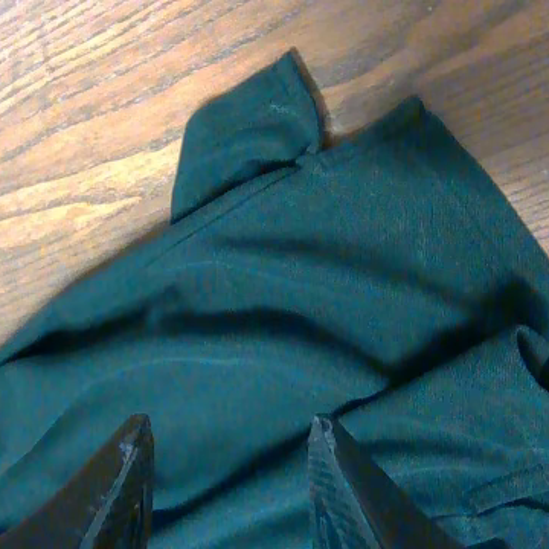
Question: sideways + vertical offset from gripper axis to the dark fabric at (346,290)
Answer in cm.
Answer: right: 4.8 / down: 2.4

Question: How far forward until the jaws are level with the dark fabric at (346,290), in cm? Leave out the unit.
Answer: 11.7

